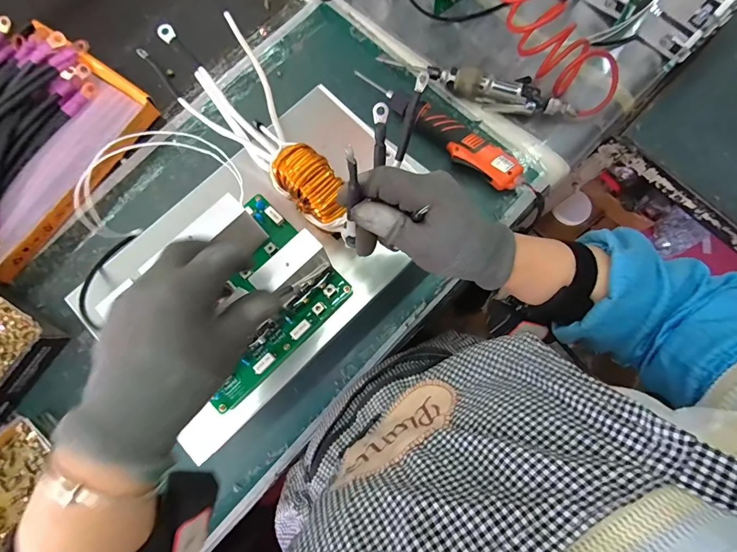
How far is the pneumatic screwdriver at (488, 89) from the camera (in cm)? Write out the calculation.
Edges: (376, 59), (575, 115)
Physical size across the view ≈ 32.7 cm
Apparent size = √((575 - 376)² + (115 - 59)²) = 207 px
Focal length ≈ 370 px
Distance from the camera = focal length · physical size / apparent size = 370 · 32.7 / 207 = 58.4 cm
